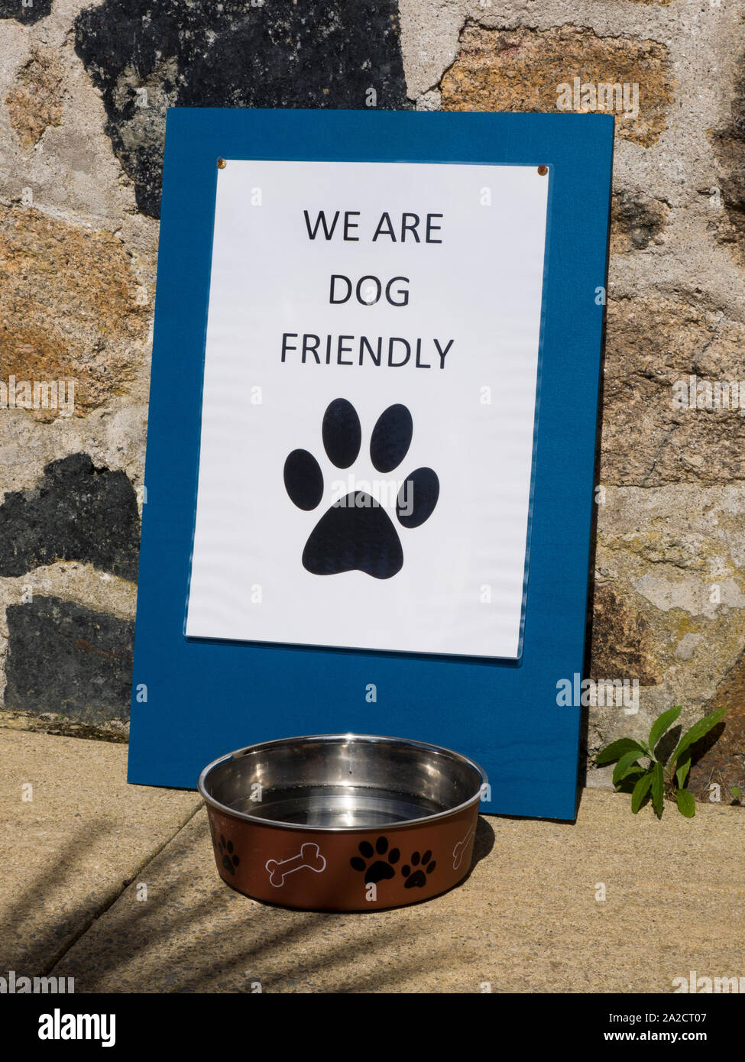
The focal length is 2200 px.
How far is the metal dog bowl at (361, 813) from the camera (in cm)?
127.8
